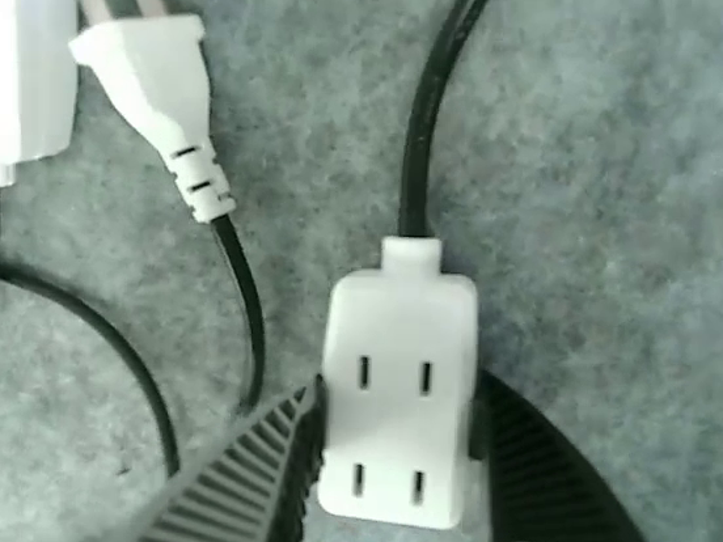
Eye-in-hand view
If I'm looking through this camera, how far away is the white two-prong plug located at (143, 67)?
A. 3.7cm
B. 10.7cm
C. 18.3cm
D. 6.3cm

B

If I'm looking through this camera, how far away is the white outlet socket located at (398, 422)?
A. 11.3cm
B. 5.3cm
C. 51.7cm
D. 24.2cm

A

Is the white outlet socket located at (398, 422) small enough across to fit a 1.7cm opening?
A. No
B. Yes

A

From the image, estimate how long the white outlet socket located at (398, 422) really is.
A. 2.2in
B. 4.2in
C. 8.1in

A

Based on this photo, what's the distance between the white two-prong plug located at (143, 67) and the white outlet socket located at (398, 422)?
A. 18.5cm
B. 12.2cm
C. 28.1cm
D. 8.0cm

D

